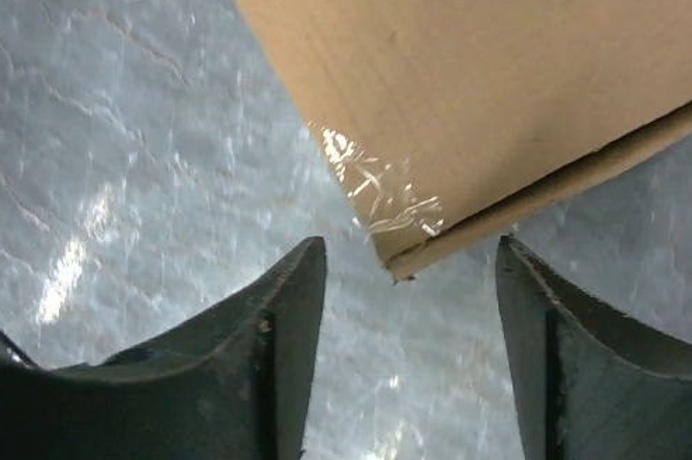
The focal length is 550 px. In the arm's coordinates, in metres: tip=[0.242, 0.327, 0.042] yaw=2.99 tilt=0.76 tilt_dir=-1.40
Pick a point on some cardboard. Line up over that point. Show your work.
Cardboard: pixel (493, 24)
Spot straight below the gripper: (408, 253)
Gap right in the picture ≈ 0.022 m
Gap up in the picture ≈ 0.058 m
Picture right, in the arm's axes = (cos(yaw), sin(yaw)) = (cos(2.99), sin(2.99)) = (-0.989, 0.151)
Picture up, in the arm's axes = (-sin(yaw), cos(yaw)) = (-0.151, -0.989)
Move = gap right · picture right + gap up · picture up = 0.022 · (-0.989, 0.151) + 0.058 · (-0.151, -0.989) = (-0.031, -0.054) m
Target = tip + move = (0.242, 0.327) + (-0.031, -0.054) = (0.211, 0.273) m
Length of the move = √((-0.031)² + (-0.054)²) = 0.062 m
Lined up before moving (within 0.02 m)? 0.062 ≥ 0.02, so no
